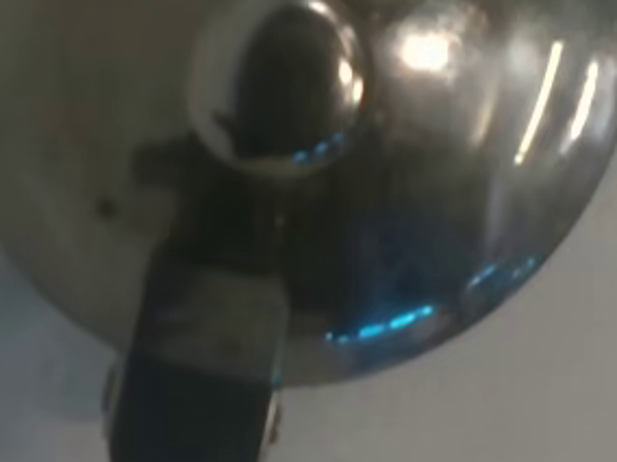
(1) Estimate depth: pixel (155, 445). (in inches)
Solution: 5.7
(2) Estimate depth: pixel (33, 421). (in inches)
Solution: 9.6
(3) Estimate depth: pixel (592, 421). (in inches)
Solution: 9.9
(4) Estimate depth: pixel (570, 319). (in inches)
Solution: 9.7
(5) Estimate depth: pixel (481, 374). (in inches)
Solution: 9.8
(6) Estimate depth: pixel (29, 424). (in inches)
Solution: 9.6
